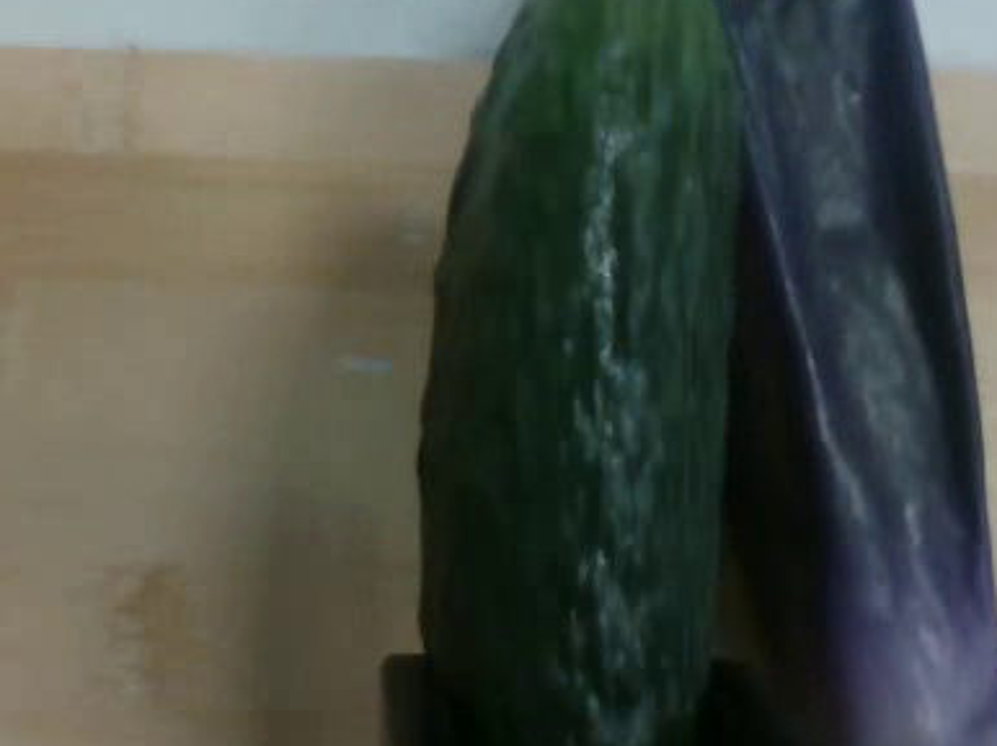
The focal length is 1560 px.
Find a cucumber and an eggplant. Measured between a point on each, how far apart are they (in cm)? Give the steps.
Cucumber: at (577, 385), depth ≈ 15.9 cm
Eggplant: at (858, 481), depth ≈ 23.8 cm
Difference across the image ≈ 5.7 cm
Depth difference = 23.8 - 15.9 = 7.9 cm
Distance = sqrt(difference across the image^2 + depth difference^2) = sqrt(5.7^2 + 7.9^2) = 9.7 cm
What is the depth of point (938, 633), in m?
0.23
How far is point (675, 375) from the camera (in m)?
0.16
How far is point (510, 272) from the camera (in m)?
0.16
